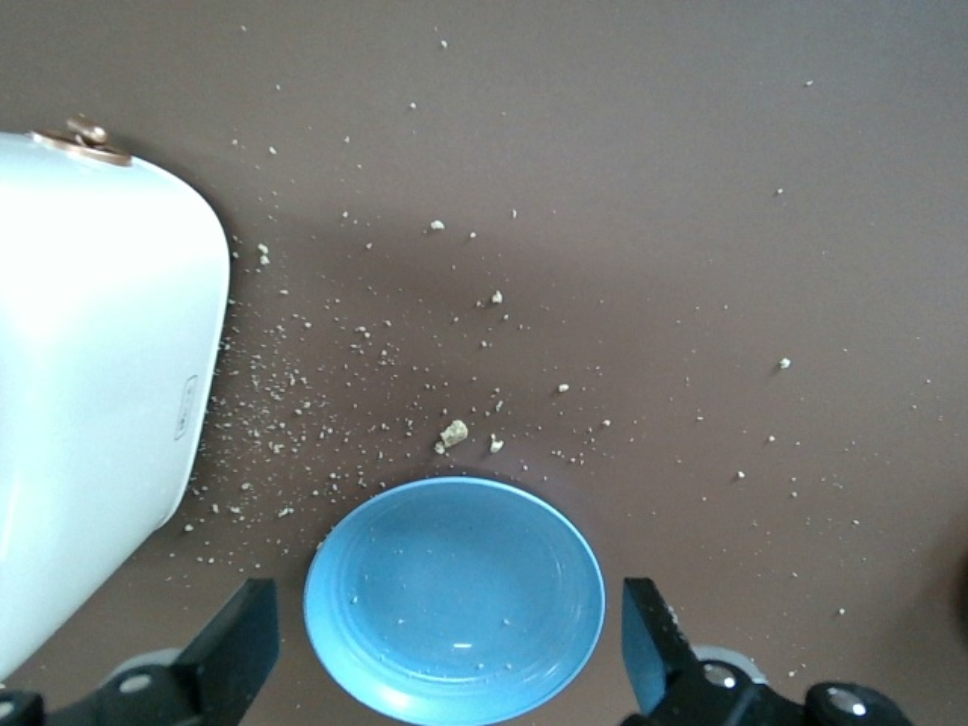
### Splitting the image down the middle and listing items per half, on which half's list, left or right, does the white toaster at (112, 248) not appear?
A: right
B: left
A

### If we cropped this photo down to only its left half, would the white toaster at (112, 248) still be in it?
A: yes
B: no
A

